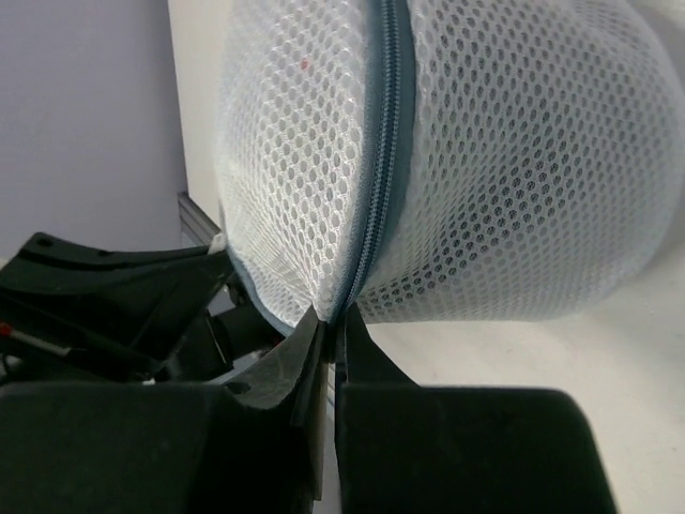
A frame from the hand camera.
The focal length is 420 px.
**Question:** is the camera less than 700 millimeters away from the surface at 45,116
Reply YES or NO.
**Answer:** YES

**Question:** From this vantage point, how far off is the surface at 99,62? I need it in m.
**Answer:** Roughly 0.538 meters

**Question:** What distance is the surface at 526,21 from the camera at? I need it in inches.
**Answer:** Roughly 4.8 inches

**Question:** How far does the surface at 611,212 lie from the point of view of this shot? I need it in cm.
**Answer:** Roughly 14.6 centimeters

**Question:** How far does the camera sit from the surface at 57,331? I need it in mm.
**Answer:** Roughly 226 millimeters

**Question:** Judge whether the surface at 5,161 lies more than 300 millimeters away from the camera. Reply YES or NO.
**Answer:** YES

